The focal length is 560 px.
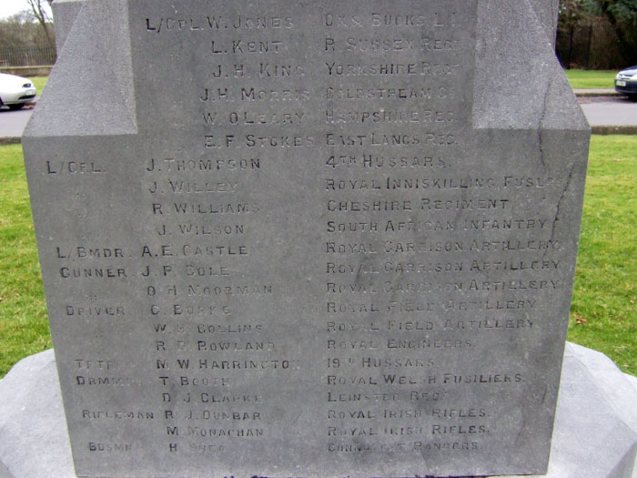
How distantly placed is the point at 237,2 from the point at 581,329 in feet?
14.1

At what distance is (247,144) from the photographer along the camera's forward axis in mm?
2406

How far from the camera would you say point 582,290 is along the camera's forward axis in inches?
226

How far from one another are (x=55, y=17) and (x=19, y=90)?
1680 centimetres

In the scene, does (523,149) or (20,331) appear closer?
(523,149)

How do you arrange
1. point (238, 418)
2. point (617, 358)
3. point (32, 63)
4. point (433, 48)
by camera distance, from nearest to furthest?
point (433, 48) → point (238, 418) → point (617, 358) → point (32, 63)

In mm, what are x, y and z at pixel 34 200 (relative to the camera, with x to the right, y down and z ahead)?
(-1237, -166, 2435)

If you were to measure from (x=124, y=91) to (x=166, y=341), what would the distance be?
115 cm

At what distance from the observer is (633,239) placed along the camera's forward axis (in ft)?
22.3

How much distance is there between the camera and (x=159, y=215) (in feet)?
8.13

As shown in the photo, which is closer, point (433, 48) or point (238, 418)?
point (433, 48)

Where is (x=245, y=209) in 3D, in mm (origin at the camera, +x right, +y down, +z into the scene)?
(-324, -129, 2484)

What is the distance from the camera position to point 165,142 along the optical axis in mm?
2396

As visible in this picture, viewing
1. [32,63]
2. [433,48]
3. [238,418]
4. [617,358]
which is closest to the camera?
[433,48]

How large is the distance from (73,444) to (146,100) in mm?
1708

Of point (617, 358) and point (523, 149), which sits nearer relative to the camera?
point (523, 149)

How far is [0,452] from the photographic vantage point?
2804 mm

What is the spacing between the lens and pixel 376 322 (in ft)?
8.68

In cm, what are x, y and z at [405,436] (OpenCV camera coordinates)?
(43, 97, 277)

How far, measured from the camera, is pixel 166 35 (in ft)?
7.52

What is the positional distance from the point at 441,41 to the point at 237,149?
0.96 meters

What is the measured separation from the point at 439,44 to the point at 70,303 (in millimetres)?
1989

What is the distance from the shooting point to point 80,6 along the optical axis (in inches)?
95.6
